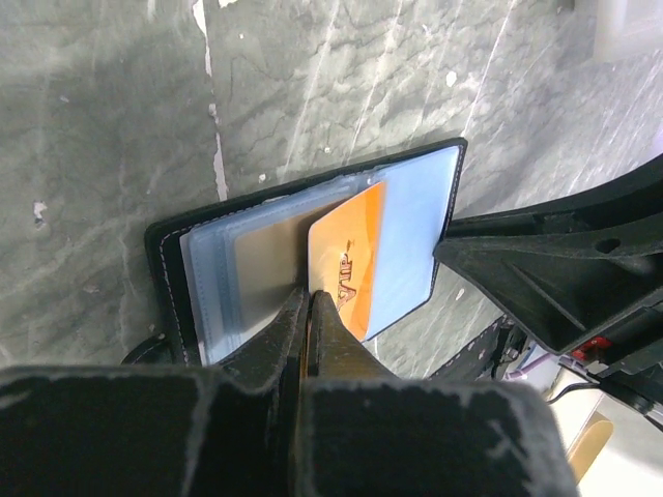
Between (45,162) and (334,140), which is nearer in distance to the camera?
(45,162)

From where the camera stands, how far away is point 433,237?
0.217 metres

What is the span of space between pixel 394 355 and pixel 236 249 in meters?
0.164

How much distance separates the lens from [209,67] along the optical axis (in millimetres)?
110

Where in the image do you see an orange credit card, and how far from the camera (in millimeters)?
(349, 259), 167 millimeters

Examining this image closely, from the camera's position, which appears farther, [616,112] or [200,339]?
[616,112]

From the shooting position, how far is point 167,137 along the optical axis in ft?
0.360

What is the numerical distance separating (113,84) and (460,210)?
19.4 cm

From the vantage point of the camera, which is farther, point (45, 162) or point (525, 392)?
point (45, 162)

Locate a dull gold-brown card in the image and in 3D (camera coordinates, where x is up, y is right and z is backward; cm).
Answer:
(258, 269), at (-0.6, -2.5, -14.0)

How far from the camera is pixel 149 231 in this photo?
11.3 cm

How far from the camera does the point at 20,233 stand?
0.314 ft

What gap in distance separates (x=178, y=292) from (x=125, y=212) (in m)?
0.028

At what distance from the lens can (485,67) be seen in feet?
0.643

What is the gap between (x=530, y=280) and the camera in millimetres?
196

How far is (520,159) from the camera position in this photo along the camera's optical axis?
26.8 cm

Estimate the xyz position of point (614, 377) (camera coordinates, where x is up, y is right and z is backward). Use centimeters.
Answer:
(-11.7, 26.4, -37.2)

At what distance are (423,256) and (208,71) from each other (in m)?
0.146

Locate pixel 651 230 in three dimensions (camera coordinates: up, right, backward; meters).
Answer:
(0.008, 0.124, -0.156)
